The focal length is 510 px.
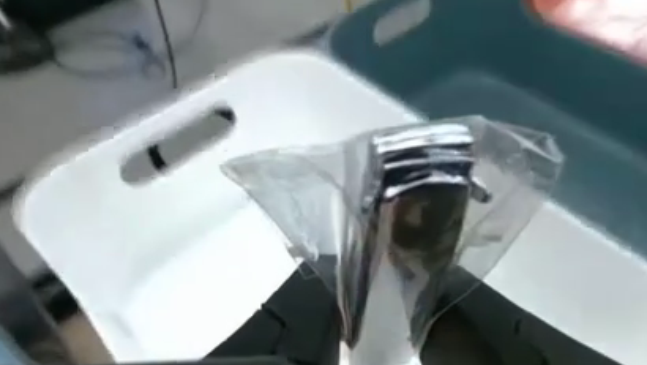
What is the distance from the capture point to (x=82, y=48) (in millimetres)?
1925

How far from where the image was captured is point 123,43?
1927 millimetres

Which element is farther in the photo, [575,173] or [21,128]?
[21,128]

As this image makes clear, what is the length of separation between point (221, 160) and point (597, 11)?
252 millimetres

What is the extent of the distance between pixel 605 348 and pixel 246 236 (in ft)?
0.541

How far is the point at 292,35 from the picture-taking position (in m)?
1.865

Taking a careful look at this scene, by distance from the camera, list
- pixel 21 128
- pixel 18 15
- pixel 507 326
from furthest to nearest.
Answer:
pixel 18 15 → pixel 21 128 → pixel 507 326

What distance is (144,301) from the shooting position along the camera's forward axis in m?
0.238

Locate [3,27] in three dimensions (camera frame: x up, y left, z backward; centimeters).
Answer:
(60.5, 124.9, -199.4)

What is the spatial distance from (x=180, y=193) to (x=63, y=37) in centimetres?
207.6

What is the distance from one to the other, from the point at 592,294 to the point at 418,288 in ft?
0.377

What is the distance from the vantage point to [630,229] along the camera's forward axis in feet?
0.825

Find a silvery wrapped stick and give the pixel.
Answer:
(400, 228)

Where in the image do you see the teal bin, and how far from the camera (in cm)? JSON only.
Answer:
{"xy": [613, 157], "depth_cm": 28.1}

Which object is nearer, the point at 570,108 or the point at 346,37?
the point at 346,37

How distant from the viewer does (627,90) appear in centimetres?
26.8

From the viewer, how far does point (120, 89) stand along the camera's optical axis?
68.60 inches

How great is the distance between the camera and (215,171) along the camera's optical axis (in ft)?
0.807

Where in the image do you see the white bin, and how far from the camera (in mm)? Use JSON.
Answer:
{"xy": [153, 228], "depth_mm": 237}

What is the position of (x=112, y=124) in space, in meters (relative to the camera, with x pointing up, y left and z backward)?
(0.186, 0.668, -1.626)
